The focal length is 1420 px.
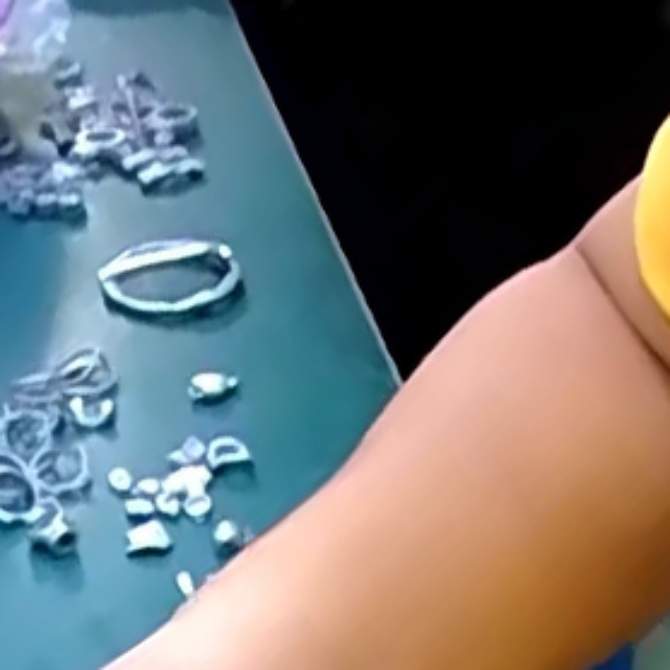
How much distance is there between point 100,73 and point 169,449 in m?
0.369

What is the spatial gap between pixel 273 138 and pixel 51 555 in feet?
1.152

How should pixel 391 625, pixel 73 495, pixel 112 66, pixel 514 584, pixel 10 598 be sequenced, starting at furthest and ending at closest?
pixel 112 66, pixel 73 495, pixel 10 598, pixel 514 584, pixel 391 625

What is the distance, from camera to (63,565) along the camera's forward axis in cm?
42.9

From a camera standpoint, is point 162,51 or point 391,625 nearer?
point 391,625

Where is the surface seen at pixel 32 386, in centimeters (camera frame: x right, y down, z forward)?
(-11.0, 1.8, 51.0)

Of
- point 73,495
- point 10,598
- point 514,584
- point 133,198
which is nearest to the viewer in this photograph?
point 514,584

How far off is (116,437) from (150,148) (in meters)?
0.253

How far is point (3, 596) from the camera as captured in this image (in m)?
0.413

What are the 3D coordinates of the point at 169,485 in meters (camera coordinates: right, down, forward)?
(-0.054, 0.049, 0.463)

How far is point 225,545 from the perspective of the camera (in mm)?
431

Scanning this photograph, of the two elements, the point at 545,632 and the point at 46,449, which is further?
the point at 46,449

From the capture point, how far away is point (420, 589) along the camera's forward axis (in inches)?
11.55

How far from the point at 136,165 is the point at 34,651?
354mm

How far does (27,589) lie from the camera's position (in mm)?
417

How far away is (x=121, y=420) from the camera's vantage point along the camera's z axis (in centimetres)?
50.6

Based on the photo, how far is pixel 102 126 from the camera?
0.741m

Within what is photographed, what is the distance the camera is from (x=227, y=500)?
46.4cm

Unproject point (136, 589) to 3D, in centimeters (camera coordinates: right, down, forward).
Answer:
(-6.0, 7.7, 42.2)

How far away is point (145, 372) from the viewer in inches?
21.00

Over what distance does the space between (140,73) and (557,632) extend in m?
0.547

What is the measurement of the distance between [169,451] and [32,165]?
0.864ft

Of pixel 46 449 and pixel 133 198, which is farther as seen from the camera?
pixel 133 198
